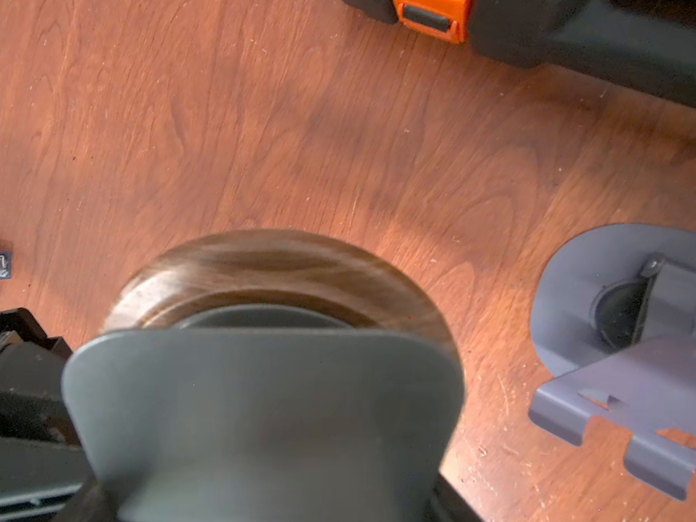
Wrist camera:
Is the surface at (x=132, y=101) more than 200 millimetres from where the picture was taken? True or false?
true
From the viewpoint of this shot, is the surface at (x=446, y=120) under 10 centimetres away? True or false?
false
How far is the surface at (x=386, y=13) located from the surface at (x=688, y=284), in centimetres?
approx. 17.9 centimetres
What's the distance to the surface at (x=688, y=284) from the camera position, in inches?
approx. 7.7 inches
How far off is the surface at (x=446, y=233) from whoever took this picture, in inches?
approx. 9.1 inches
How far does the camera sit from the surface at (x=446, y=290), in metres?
approx. 0.234 metres
